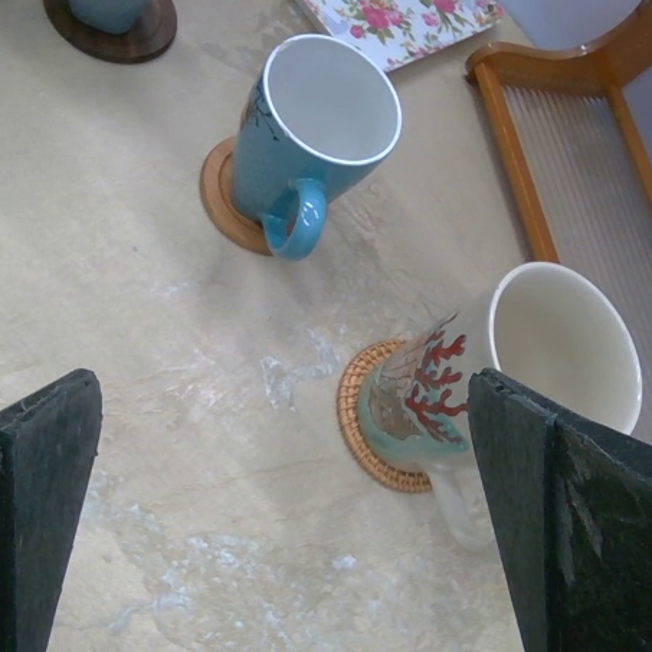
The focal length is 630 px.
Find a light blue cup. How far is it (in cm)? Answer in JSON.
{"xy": [336, 79], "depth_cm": 35.7}
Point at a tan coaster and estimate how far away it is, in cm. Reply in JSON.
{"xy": [242, 231], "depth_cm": 40.3}
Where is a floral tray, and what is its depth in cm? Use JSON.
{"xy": [399, 7], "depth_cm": 54.7}
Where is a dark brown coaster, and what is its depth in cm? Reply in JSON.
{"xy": [128, 48], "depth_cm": 41.7}
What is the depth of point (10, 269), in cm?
34.3
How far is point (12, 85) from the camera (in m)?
0.381
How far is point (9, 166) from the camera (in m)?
0.362
